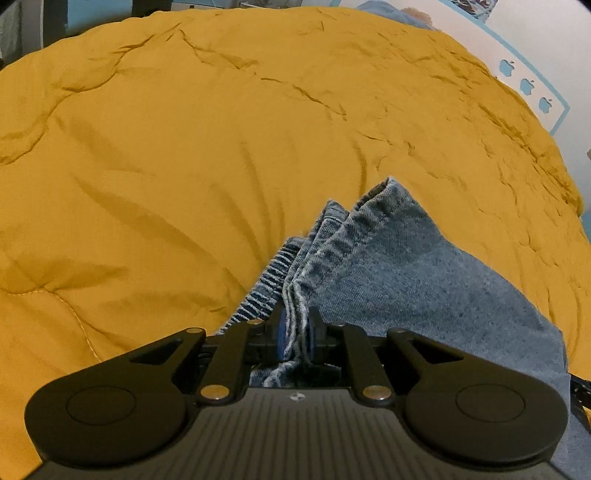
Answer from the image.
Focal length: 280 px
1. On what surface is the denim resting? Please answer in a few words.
A mustard-yellow quilted cover
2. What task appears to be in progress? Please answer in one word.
Folding
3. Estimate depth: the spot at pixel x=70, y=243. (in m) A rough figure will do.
0.13m
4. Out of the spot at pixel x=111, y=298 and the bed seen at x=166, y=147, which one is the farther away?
the bed seen at x=166, y=147
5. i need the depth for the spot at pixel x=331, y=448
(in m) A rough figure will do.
0.05m
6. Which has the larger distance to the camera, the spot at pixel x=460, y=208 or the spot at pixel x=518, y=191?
the spot at pixel x=518, y=191
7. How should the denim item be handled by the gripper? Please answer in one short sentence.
Keep a firm hold on the gathered fabric and lift it slowly, without catching the cover beneath.
